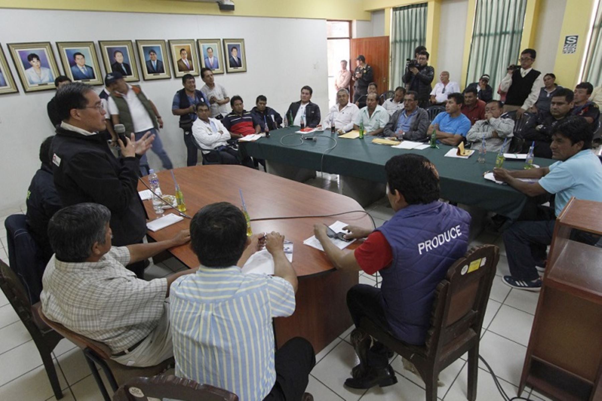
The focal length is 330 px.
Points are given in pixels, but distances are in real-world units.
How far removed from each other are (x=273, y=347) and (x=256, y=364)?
0.12 meters

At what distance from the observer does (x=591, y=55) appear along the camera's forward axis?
5.32m

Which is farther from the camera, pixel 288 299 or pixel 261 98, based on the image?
pixel 261 98

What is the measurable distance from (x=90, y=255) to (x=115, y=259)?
363mm

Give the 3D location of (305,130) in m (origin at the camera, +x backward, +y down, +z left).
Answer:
(-4.62, -0.97, -0.06)

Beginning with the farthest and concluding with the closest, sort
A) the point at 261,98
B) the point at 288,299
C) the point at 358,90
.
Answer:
1. the point at 358,90
2. the point at 261,98
3. the point at 288,299

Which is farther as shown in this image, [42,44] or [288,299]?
[42,44]

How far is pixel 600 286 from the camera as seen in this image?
132 centimetres

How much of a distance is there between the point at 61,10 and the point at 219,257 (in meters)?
4.90

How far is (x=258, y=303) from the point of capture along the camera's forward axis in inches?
39.5

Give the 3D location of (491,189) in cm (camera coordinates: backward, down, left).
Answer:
(-241, -8, -138)

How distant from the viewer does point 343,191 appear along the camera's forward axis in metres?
3.63

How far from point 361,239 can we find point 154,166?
459 cm

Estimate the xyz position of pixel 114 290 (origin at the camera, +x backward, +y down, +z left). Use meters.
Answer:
(-1.20, 0.33, 0.67)

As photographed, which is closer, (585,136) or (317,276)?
(317,276)

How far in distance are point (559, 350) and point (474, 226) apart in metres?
1.62

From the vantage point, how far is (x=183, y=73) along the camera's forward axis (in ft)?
17.3

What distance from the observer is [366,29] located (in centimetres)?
816

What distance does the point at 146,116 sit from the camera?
4516mm

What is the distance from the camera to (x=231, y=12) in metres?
5.59

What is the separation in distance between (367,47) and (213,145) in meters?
5.17

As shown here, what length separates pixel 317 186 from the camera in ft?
14.6

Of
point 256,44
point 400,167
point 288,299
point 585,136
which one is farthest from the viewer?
point 256,44
